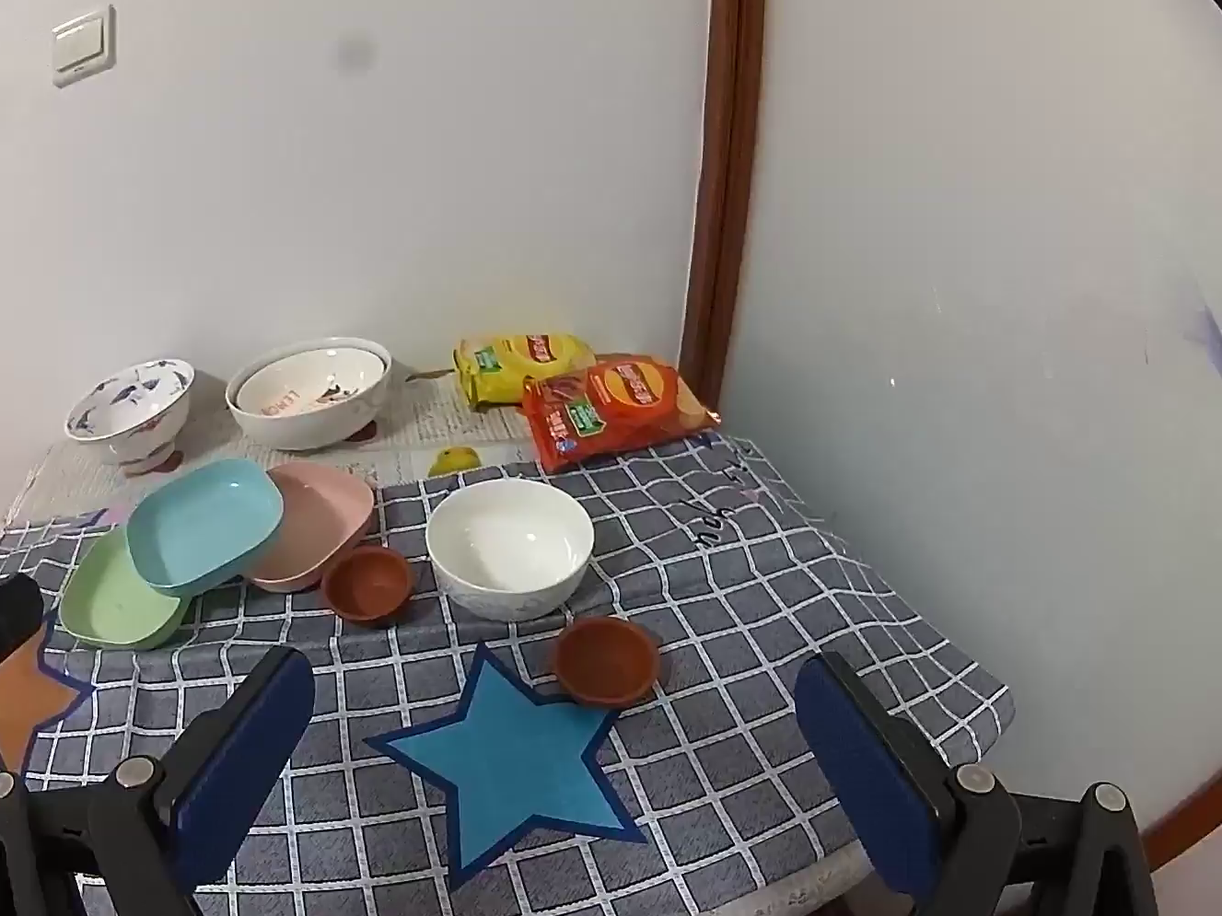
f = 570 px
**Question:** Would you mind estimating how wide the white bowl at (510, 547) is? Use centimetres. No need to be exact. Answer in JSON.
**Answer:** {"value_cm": 12}

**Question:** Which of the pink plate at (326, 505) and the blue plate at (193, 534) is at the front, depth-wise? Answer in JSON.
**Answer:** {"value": "blue plate"}

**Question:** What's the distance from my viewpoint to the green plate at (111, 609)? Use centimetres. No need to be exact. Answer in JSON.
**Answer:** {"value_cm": 38}

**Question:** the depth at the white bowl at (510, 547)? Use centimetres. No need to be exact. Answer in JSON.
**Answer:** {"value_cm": 45}

